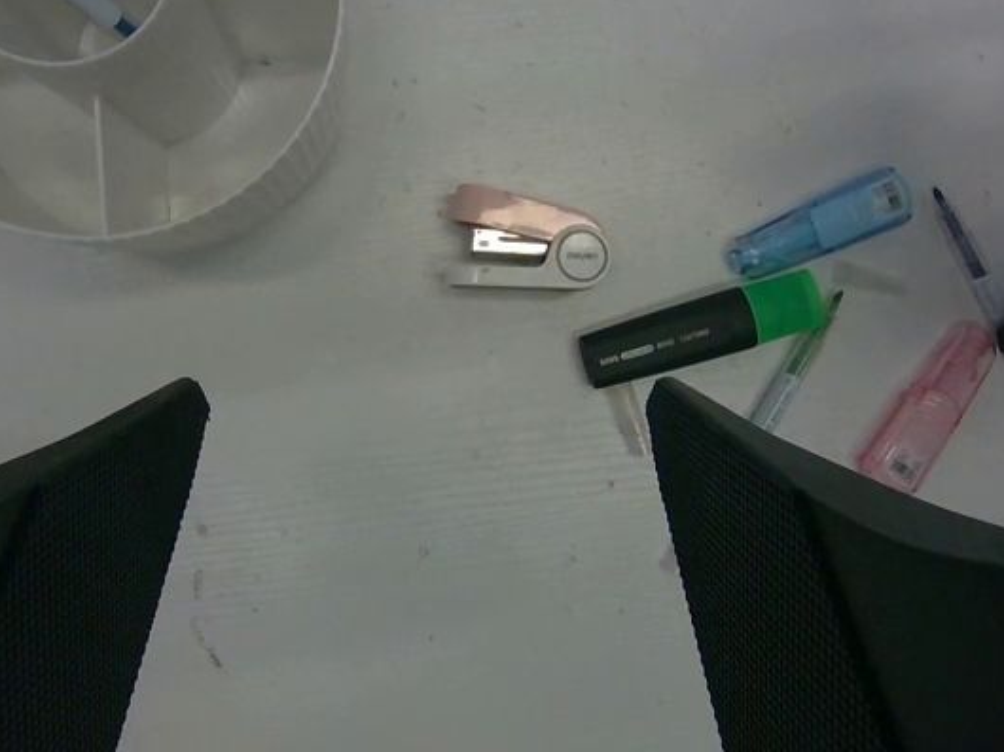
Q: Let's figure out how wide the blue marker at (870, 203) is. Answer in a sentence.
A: The width of the blue marker at (870, 203) is 0.023 metres.
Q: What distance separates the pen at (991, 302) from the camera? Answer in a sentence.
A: The camera sees the pen at (991, 302) at a depth of 0.340 metres.
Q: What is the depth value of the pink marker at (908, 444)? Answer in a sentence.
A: The image puts the pink marker at (908, 444) at a depth of 0.323 metres.
